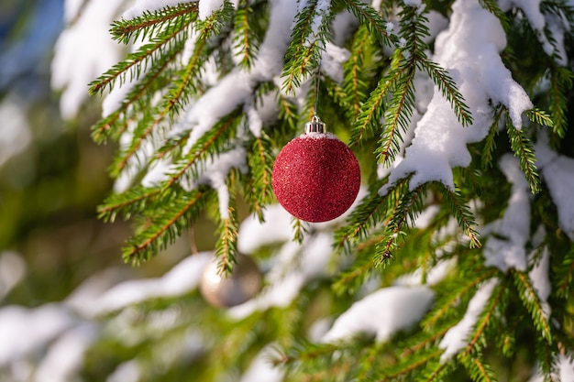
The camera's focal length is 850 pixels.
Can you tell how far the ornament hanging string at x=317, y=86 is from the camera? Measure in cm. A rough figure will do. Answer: 60cm
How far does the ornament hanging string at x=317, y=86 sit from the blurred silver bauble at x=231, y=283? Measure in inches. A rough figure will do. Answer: 10in
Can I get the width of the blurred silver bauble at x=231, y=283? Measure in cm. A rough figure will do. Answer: 6cm
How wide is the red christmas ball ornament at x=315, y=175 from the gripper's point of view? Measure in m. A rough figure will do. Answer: 0.06m
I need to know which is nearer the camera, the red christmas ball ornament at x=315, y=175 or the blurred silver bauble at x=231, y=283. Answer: the red christmas ball ornament
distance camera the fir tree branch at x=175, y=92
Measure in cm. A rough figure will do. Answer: 62cm
